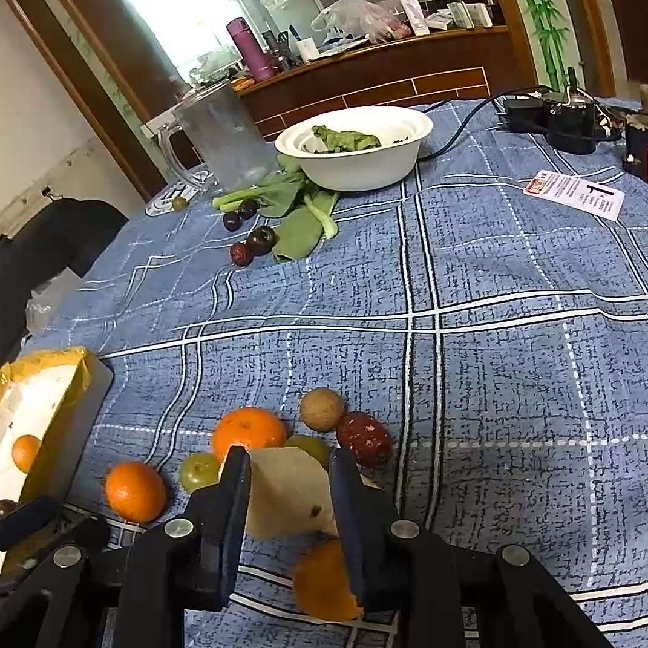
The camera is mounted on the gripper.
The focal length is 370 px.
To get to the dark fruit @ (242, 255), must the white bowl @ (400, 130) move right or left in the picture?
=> left
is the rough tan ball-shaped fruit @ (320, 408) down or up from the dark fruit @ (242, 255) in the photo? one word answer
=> down
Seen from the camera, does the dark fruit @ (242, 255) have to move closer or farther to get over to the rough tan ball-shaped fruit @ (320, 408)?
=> closer
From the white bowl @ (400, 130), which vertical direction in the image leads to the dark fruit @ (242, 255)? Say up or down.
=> down
